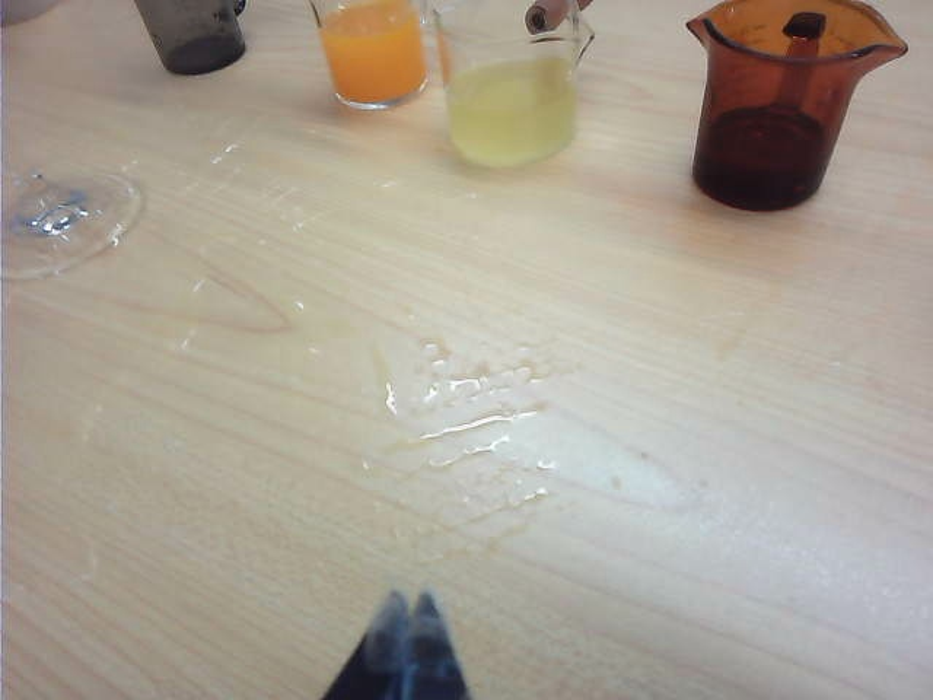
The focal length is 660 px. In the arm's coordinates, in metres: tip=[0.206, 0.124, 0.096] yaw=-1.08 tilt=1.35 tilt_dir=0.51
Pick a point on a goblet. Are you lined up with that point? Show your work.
Goblet: pixel (60, 219)
Going straight down, the gripper lands: below the image
Gap right in the image ≈ -0.189 m
Gap up in the image ≈ 0.209 m
Image right, in the arm's axes = (cos(yaw), sin(yaw)) = (cos(-1.08), sin(-1.08)) = (0.471, -0.882)
Image up, in the arm's axes = (-sin(yaw), cos(yaw)) = (0.882, 0.471)
Move = gap right · image right + gap up · image up = -0.189 · (0.471, -0.882) + 0.209 · (0.882, 0.471) = (0.095, 0.265) m
Goal = tip + move = (0.206, 0.124) + (0.095, 0.265) = (0.301, 0.389) m
Length of the move = √(0.095² + 0.265²) = 0.282 m
Lined up (within 0.02 m)? 0.282 ≥ 0.02, so no
